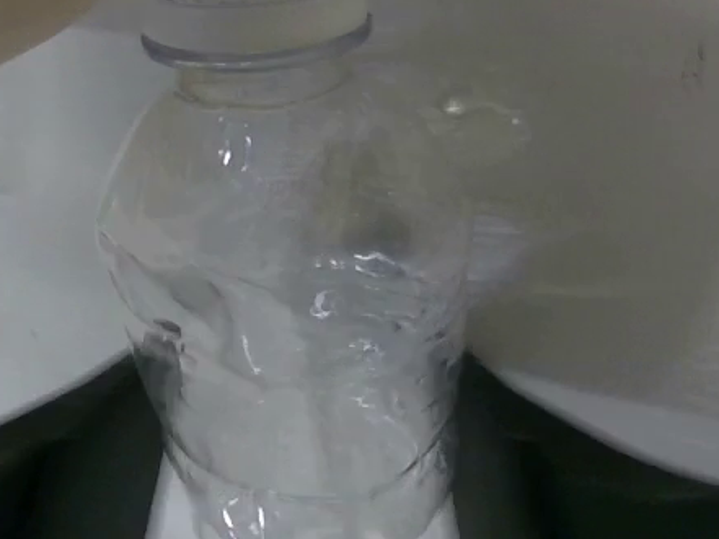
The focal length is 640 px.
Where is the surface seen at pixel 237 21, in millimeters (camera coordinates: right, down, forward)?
(-22, -44, 112)

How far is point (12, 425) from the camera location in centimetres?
8.8

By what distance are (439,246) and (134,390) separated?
64 mm

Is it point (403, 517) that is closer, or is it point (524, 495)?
point (524, 495)

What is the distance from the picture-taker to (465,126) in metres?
0.119

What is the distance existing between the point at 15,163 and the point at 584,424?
0.585 ft

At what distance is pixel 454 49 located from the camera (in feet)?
0.370

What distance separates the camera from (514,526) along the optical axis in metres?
0.076

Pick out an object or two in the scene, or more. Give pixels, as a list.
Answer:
- clear bottle [300, 336]

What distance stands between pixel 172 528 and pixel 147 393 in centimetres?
20.9

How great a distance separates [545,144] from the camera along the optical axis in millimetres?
114

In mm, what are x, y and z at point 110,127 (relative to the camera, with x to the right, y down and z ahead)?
(-66, -37, 165)

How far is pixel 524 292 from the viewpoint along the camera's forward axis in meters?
0.133

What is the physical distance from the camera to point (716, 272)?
0.113 meters

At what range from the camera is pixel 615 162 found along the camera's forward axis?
111mm

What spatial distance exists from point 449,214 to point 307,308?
0.034 meters

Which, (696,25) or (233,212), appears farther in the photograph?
(233,212)

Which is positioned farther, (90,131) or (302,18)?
(90,131)
